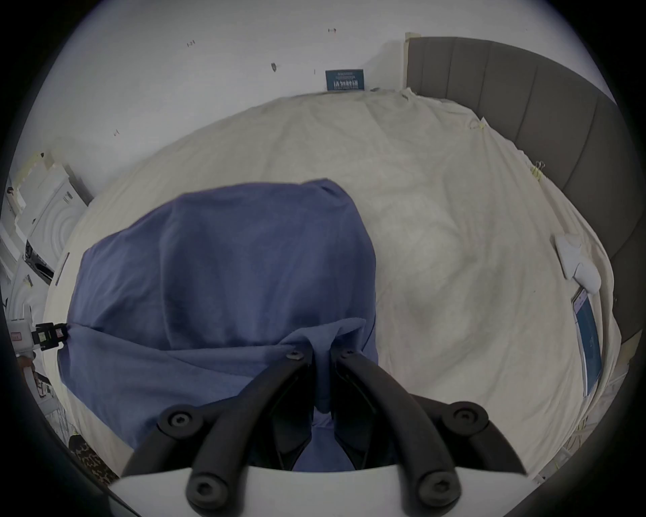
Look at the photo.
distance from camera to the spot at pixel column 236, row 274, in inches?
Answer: about 6.4 inches
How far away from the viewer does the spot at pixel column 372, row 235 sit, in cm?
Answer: about 16.9 centimeters
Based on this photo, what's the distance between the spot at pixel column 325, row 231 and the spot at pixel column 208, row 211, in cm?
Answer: about 14.2 centimeters
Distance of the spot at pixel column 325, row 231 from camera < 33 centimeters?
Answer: yes
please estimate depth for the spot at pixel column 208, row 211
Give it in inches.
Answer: about 7.5 inches
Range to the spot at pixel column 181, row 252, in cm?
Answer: about 16.8 centimeters
